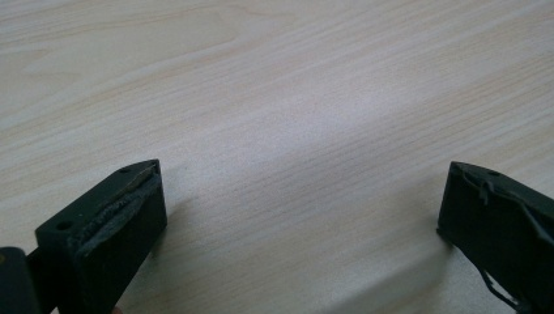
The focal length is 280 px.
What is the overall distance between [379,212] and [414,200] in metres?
0.01

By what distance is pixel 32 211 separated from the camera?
0.10 meters

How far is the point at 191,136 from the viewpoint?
11.5 centimetres

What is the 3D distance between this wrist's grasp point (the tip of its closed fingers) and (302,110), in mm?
28

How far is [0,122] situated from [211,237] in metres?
0.10

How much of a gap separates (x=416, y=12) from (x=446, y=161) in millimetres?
84

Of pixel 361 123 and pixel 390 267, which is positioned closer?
pixel 390 267

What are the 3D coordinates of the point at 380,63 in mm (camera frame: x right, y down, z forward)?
(47, -43, 129)

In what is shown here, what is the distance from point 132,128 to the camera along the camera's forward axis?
0.12 m

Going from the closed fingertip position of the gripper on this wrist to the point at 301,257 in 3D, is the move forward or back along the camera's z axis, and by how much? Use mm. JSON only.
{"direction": "back", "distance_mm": 18}

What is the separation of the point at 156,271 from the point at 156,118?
0.06 metres

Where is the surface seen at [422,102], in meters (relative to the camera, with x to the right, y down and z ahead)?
(0.062, -0.023, 0.119)

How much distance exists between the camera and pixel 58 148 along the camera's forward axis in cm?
11.2

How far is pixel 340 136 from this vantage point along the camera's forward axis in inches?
4.52

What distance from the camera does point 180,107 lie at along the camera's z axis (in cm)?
12.1

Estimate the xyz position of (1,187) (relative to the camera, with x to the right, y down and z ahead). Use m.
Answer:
(-0.104, 0.011, 0.106)

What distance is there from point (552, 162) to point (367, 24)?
0.10m

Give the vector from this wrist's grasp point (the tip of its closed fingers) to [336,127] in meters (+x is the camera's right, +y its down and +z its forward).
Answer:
(0.015, -0.020, 0.003)

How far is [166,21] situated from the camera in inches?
5.62

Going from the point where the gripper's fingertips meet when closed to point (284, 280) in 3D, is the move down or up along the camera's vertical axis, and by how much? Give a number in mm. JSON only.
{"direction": "down", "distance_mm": 33}

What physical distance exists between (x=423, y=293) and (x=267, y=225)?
5.6cm

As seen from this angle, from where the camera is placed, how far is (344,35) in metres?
0.14

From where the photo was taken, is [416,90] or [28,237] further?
[416,90]

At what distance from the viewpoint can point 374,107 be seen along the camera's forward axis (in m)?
0.12

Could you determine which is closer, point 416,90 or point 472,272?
point 472,272
